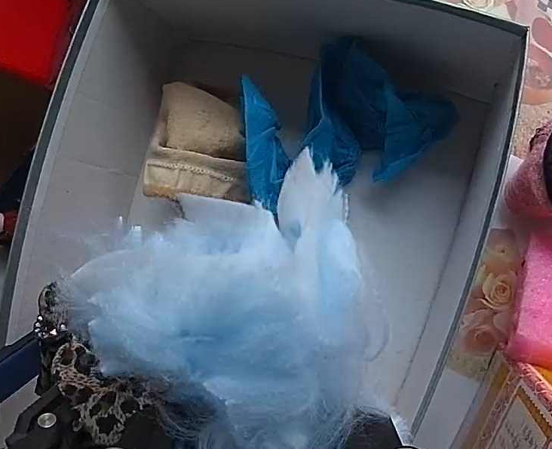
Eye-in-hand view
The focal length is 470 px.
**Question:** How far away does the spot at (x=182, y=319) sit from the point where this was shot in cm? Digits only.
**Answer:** 8.3

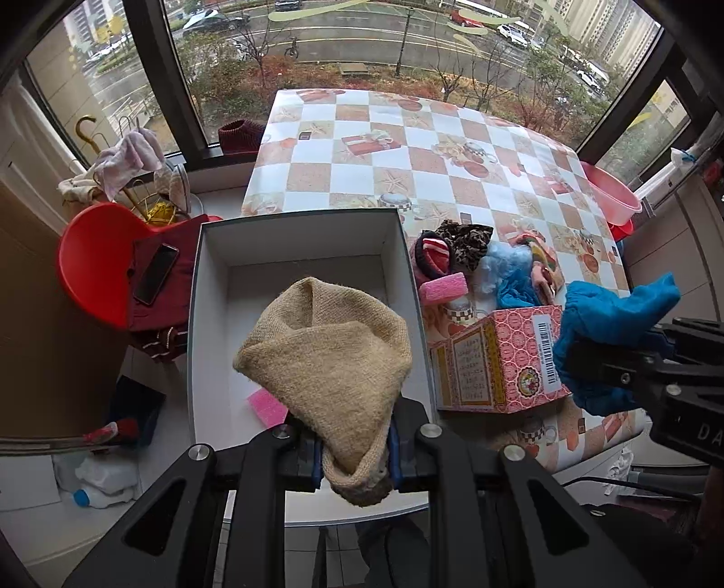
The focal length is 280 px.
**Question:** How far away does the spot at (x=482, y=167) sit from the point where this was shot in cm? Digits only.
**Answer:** 43.8

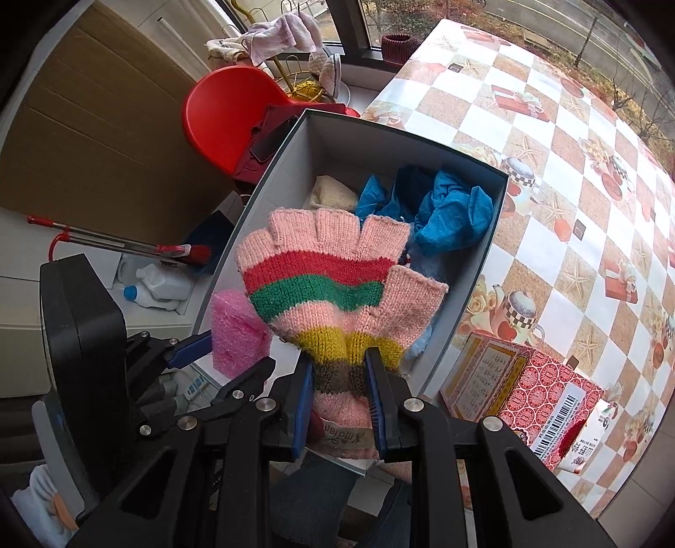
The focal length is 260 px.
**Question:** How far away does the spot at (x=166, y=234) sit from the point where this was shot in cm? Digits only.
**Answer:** 83.3

